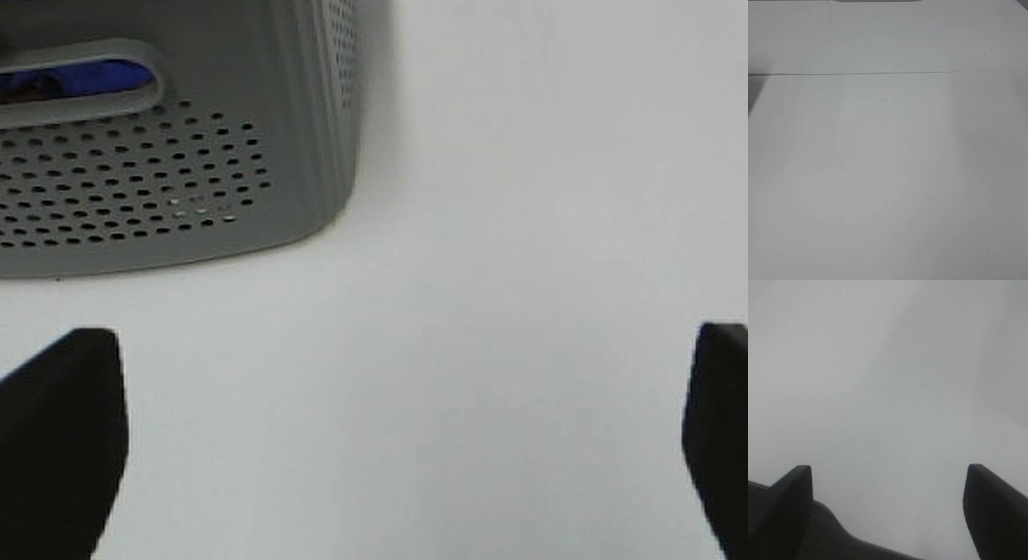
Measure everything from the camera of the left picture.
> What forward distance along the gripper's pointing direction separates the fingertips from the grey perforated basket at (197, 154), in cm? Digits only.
24.6
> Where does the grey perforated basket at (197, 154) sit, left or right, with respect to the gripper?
left
